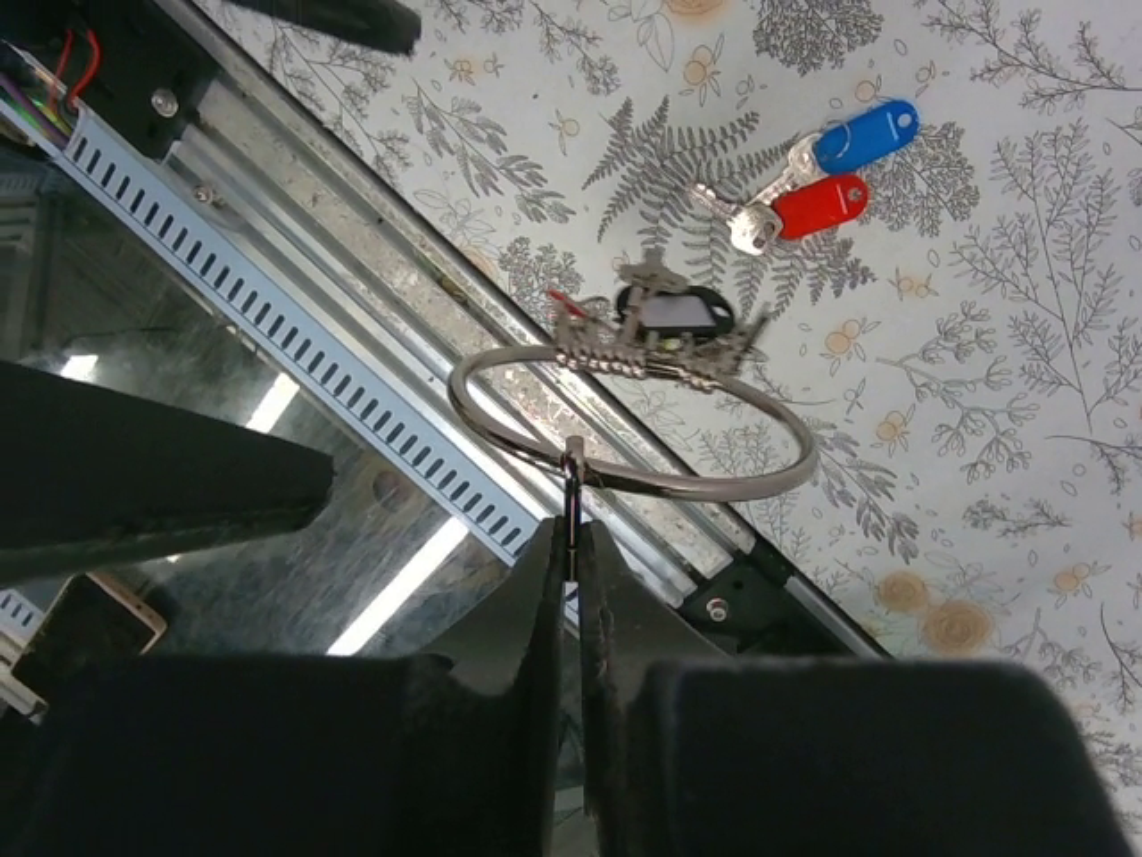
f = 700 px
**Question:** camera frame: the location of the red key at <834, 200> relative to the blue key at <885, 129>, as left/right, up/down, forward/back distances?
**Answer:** left 2.1 cm; down 3.1 cm; forward 1.0 cm

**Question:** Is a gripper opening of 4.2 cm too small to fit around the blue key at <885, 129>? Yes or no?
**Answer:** no

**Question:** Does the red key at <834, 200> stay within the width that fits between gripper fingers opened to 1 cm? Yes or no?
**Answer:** no

